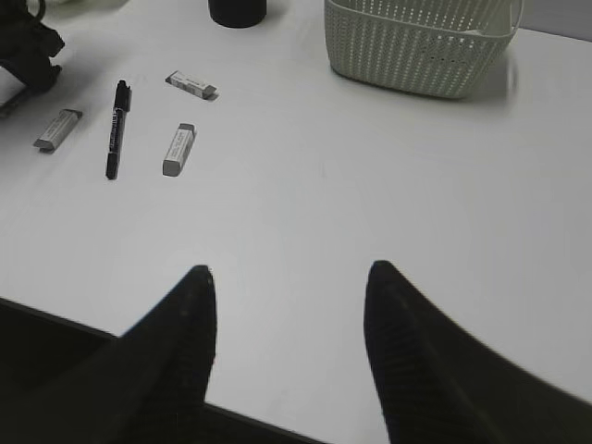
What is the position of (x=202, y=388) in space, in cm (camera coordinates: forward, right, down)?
(10.5, -2.2, 4.2)

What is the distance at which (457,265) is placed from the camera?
38.1 centimetres

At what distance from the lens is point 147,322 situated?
0.290 feet

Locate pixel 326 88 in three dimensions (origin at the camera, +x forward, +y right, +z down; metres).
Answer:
(0.519, 0.033, -0.133)

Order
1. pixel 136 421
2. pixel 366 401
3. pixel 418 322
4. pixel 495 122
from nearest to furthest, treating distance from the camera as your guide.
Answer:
pixel 136 421, pixel 418 322, pixel 366 401, pixel 495 122

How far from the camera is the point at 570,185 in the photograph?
1.449 ft

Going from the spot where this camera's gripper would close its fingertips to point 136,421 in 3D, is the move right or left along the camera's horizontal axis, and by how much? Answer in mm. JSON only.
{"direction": "left", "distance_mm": 21}

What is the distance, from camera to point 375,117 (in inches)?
19.41

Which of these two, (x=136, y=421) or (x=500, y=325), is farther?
(x=500, y=325)

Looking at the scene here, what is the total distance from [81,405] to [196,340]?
0.04 metres

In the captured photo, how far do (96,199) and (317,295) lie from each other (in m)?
0.22

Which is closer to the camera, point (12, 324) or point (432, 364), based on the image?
point (432, 364)

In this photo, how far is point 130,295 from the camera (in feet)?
1.16

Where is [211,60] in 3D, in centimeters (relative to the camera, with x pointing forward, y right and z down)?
(54.1, -10.3, -17.1)

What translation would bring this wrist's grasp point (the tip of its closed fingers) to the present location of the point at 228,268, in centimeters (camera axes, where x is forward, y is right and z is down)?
(25.0, -5.5, 2.7)

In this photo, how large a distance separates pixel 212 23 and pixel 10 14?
24.3 centimetres

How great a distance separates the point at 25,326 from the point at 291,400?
0.21 m

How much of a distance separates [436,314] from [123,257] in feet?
1.09

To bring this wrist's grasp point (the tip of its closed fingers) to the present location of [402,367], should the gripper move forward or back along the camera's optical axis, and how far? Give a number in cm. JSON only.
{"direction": "back", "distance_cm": 3.0}

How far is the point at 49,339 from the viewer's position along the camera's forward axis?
1.119ft

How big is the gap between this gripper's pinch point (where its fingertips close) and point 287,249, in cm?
26.3

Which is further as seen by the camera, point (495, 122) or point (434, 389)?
point (495, 122)

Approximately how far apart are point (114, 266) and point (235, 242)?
0.323ft

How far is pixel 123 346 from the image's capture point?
0.08 meters

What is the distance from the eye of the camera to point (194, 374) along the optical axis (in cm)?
9.8

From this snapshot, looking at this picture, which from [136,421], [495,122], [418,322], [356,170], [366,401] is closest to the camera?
[136,421]

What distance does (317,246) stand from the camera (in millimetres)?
387
